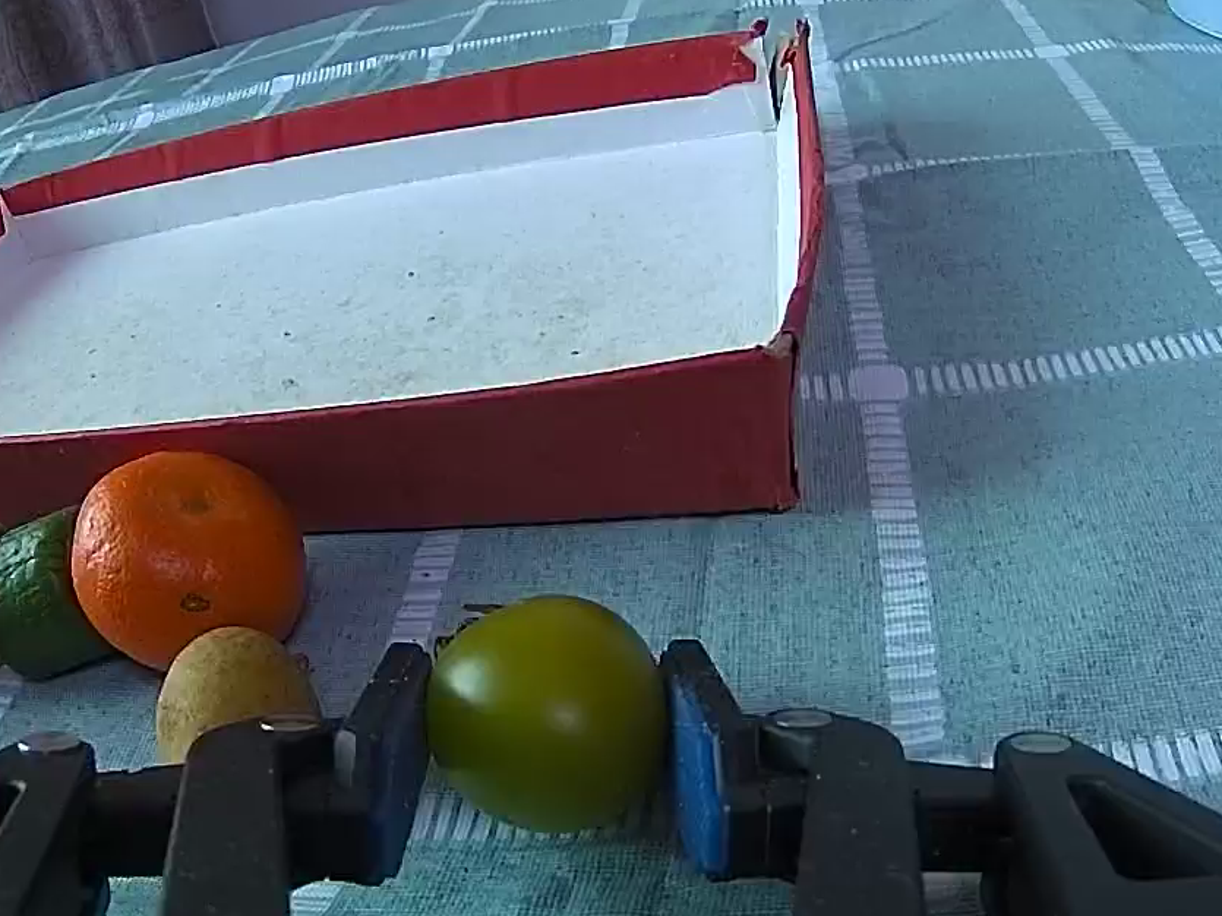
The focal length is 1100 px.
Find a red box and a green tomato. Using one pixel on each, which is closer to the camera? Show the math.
Red box: pixel (428, 242), depth: about 33.9 cm
Green tomato: pixel (542, 704), depth: about 12.4 cm
Compare the depths: 12.4 < 33.9
Answer: green tomato
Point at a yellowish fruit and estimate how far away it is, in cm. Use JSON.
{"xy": [233, 672], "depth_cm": 15.7}
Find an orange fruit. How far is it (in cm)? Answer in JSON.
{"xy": [185, 546], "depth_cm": 18.7}
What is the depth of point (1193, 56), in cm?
35.5
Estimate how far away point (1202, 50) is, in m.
0.358
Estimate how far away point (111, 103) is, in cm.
67.3
